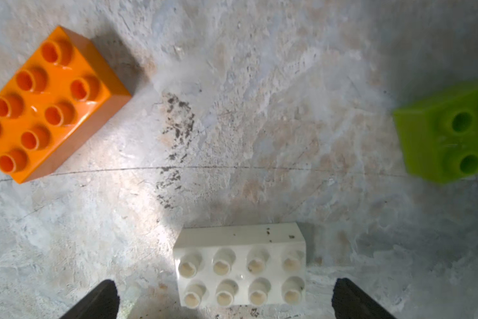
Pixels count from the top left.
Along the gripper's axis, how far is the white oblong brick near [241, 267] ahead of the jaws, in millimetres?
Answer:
Looks like 13 mm.
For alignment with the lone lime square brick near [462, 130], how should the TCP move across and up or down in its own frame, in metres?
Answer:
Move 0.092 m right and 0.062 m up.
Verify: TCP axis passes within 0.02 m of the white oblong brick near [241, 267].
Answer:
yes
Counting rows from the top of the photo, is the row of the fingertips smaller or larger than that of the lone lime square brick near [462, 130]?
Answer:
The row number is larger for the fingertips.
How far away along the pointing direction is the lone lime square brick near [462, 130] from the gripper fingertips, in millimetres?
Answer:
Roughly 19 mm.
